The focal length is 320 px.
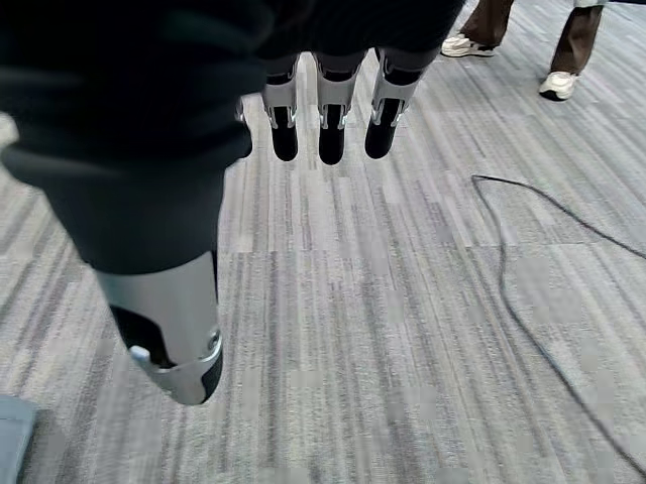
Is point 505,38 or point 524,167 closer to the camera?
point 524,167

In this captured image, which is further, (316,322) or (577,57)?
(577,57)

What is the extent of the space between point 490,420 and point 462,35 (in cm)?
160.1

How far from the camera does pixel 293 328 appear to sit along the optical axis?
1.919 feet

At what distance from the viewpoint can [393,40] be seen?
6.0 centimetres

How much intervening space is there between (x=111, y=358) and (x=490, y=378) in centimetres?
63.4

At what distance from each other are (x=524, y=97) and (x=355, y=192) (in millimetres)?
836

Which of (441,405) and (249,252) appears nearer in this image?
(441,405)

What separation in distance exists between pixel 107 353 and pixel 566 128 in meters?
1.395

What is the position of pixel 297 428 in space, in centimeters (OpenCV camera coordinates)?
(-1.5, 25.5, 47.4)

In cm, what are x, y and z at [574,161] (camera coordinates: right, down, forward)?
(76.7, -27.2, 91.1)

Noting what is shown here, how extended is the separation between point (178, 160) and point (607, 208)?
1080 millimetres

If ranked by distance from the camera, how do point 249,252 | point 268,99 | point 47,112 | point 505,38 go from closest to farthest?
point 47,112 → point 268,99 → point 249,252 → point 505,38

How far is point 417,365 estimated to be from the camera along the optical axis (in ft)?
1.767

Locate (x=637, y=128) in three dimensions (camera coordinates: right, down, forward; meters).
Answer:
(1.091, -0.423, 1.031)

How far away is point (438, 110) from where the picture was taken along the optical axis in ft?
3.593

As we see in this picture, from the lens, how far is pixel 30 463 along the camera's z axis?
1.458ft

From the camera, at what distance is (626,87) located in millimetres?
1231

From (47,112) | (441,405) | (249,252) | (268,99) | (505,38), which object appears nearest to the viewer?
(47,112)

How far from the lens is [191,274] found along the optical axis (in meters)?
0.060

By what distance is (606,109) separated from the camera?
1106mm

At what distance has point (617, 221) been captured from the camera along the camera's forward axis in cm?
77.0

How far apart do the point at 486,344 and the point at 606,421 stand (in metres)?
0.198
